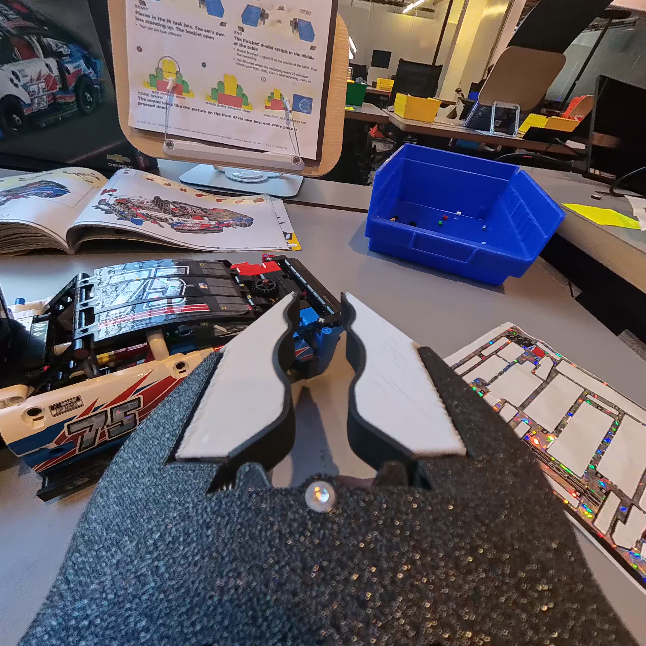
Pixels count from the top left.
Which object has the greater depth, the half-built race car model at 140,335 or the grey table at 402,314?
grey table

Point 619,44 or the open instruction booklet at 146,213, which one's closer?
open instruction booklet at 146,213

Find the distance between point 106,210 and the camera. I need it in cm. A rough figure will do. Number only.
31

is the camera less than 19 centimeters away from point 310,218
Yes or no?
No

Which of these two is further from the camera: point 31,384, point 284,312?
point 31,384

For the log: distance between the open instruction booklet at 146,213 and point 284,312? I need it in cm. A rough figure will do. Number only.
33

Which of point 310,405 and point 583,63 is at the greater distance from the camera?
point 583,63

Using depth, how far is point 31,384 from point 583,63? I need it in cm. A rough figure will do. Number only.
737

